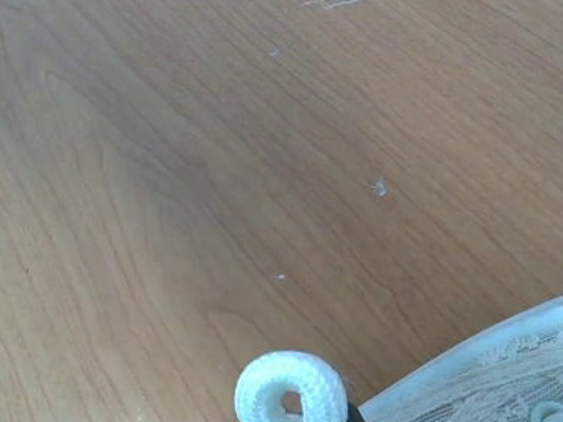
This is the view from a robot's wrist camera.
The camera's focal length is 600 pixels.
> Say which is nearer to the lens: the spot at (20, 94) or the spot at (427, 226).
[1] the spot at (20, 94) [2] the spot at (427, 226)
2
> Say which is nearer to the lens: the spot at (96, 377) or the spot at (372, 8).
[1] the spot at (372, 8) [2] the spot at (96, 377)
2
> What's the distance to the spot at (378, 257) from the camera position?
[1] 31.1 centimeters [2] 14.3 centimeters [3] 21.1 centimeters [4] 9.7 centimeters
3
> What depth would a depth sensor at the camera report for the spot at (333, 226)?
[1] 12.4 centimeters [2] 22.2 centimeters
2
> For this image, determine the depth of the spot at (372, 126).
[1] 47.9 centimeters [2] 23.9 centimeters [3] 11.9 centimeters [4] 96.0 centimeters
2
